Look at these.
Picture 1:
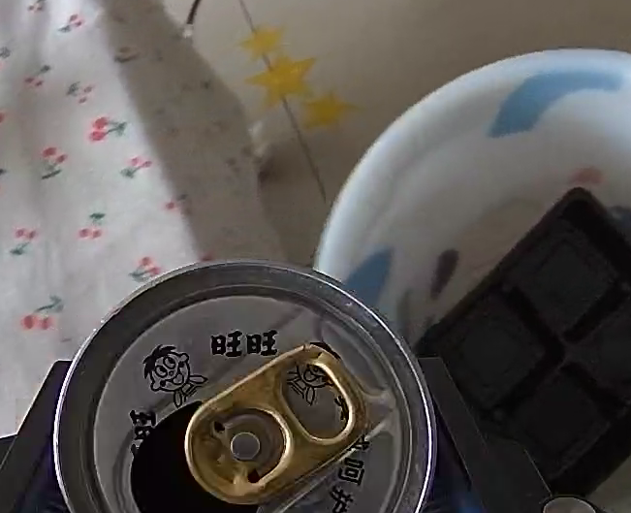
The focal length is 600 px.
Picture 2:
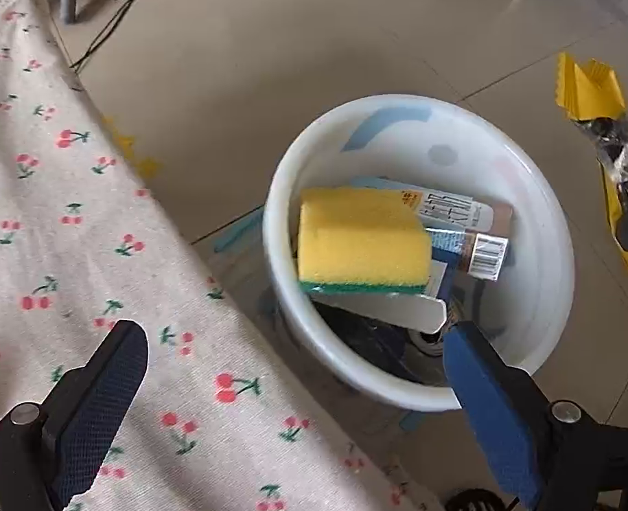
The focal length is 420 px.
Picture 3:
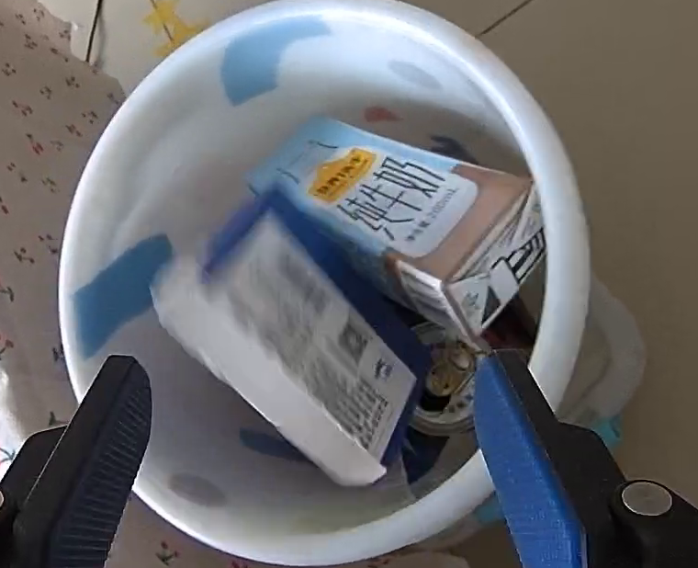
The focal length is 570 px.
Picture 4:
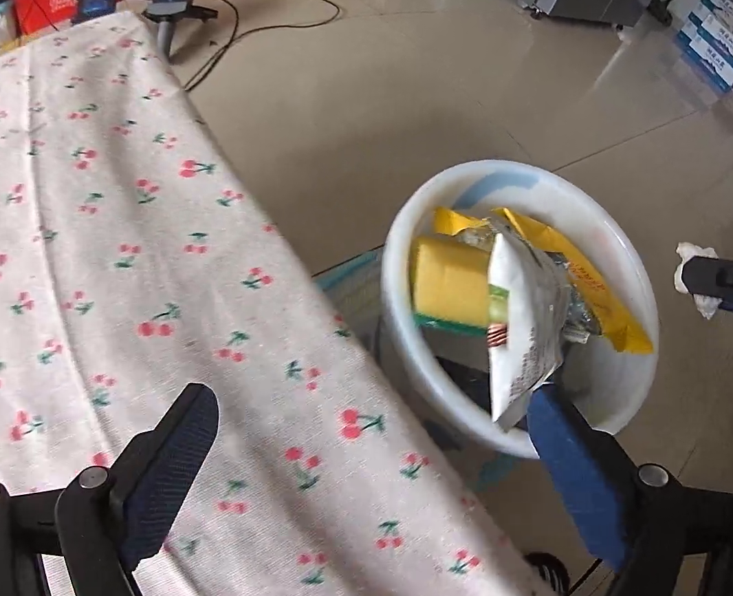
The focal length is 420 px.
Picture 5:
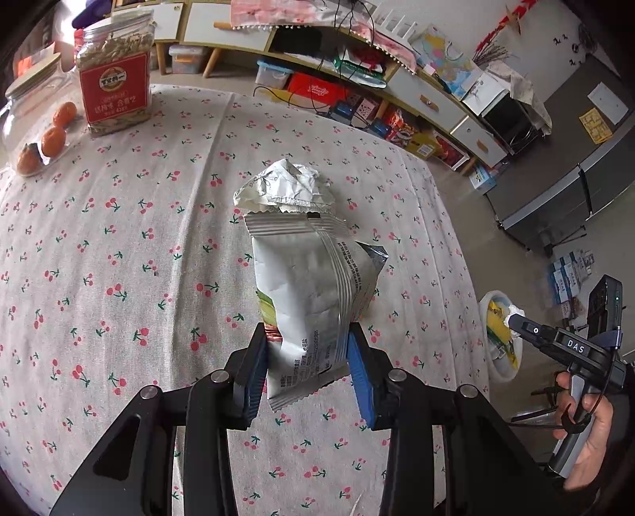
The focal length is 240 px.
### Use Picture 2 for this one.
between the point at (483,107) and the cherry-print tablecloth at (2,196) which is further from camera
Comparing the point at (483,107) with the cherry-print tablecloth at (2,196), the object at greater depth is the point at (483,107).

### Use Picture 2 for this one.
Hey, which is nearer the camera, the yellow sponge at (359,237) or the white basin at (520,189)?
From the camera's viewpoint, the closer of the yellow sponge at (359,237) and the white basin at (520,189) is the yellow sponge.

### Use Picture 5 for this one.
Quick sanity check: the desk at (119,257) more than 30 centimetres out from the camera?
No.

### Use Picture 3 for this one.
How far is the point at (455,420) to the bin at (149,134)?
A straight line from the point at (455,420) to the bin at (149,134) would be 18.2 centimetres long.

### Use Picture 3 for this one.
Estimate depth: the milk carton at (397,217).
Measured from the camera, the milk carton at (397,217) is 25.0 centimetres away.

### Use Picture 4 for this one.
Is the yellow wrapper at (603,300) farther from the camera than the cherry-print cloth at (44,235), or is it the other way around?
In terms of distance to the camera, between the yellow wrapper at (603,300) and the cherry-print cloth at (44,235) the larger belongs to the yellow wrapper.

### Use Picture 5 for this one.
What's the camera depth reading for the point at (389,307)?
The distance between the lens and the point at (389,307) is 26.3 centimetres.

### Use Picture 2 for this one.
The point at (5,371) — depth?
The point at (5,371) lies at roughly 15.0 centimetres from the camera.

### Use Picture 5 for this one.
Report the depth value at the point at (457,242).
Seen from the camera, the point at (457,242) lies at a depth of 39.7 centimetres.

